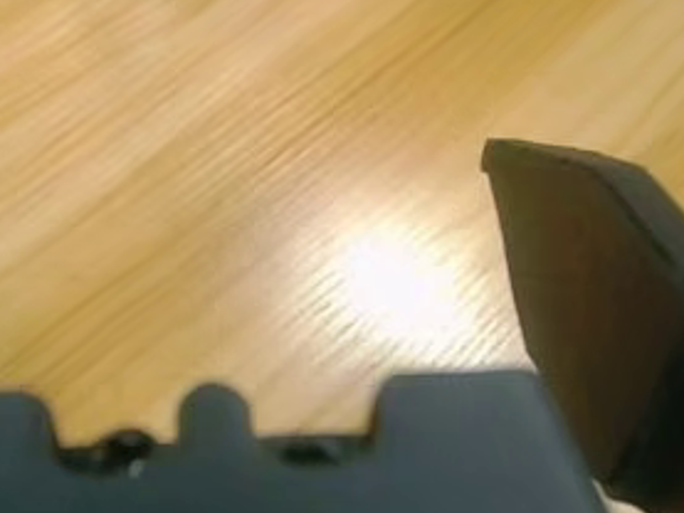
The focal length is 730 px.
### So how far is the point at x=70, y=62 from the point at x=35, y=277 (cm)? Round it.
9 cm

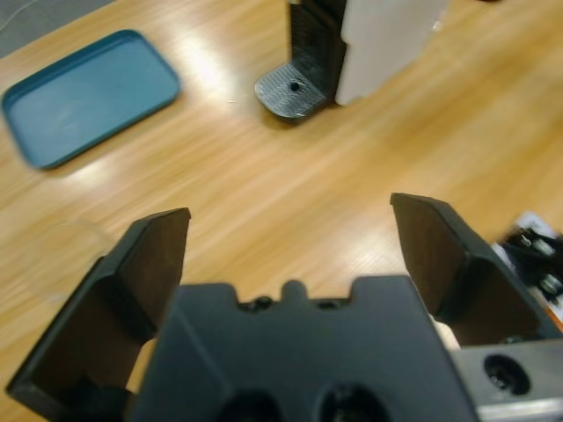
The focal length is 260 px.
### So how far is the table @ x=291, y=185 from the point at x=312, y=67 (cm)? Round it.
16 cm

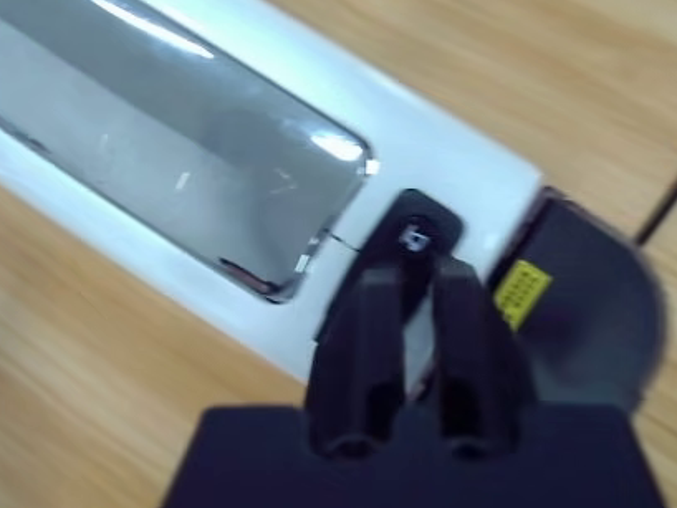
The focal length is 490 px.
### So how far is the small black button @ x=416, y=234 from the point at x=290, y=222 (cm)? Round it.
3 cm

